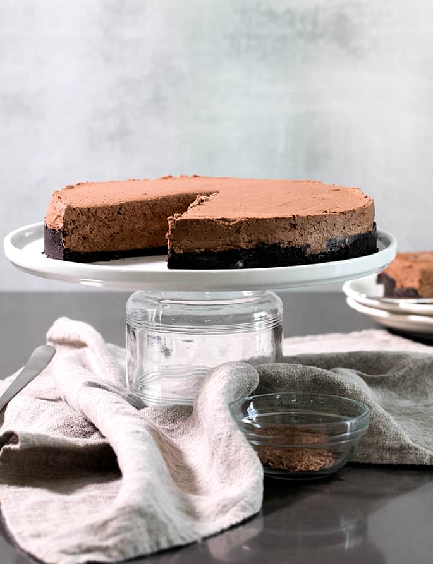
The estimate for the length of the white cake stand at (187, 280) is 10.1 inches.
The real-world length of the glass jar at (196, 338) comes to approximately 4.8 inches.
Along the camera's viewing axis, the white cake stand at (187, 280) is 35.2 inches out.
